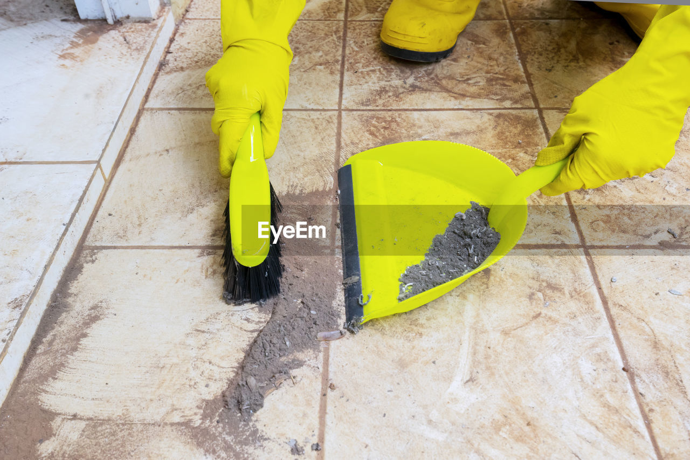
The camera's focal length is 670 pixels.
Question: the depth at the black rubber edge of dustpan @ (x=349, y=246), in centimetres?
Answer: I'd estimate 84.8 centimetres.

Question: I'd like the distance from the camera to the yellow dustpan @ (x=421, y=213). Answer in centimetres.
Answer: About 87.6 centimetres from the camera.

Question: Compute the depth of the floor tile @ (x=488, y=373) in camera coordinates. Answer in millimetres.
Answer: About 746 millimetres.

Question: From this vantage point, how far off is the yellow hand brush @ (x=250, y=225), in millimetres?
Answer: It's roughly 764 millimetres from the lens.

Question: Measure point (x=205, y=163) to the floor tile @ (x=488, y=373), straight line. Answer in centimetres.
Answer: Around 49.0 centimetres.

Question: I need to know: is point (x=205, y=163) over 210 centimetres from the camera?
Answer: No.

